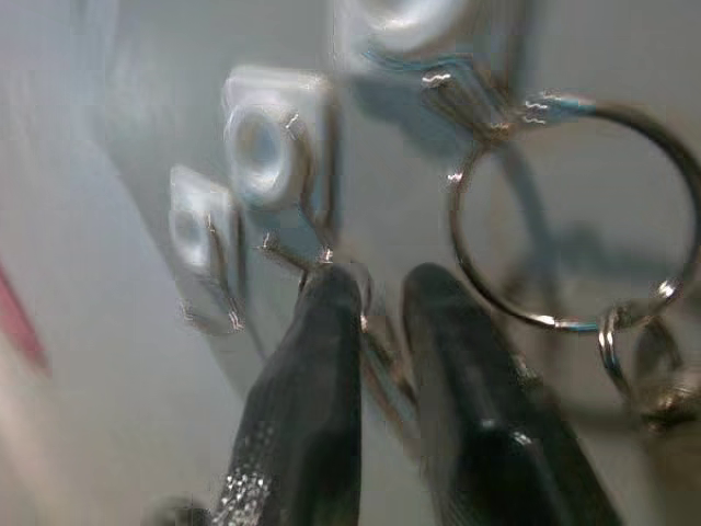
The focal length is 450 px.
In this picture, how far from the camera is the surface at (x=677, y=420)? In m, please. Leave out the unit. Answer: 0.080
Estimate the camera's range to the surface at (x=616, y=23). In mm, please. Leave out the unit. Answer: 69
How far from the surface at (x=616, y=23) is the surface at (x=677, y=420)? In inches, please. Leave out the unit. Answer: 2.8
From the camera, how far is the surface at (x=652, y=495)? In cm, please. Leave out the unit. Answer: 8.8
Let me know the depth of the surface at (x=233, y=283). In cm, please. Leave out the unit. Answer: 18.2
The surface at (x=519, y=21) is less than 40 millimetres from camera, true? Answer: no
